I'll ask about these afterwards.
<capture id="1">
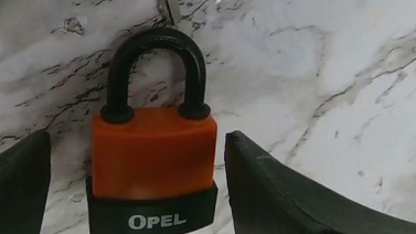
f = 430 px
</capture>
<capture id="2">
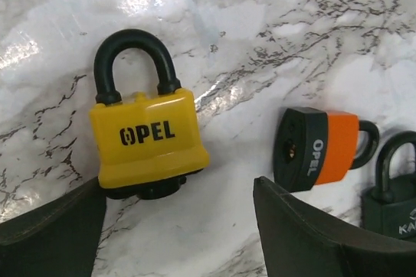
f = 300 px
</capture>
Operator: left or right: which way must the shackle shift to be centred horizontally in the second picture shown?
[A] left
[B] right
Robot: B
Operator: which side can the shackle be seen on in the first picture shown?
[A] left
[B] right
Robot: A
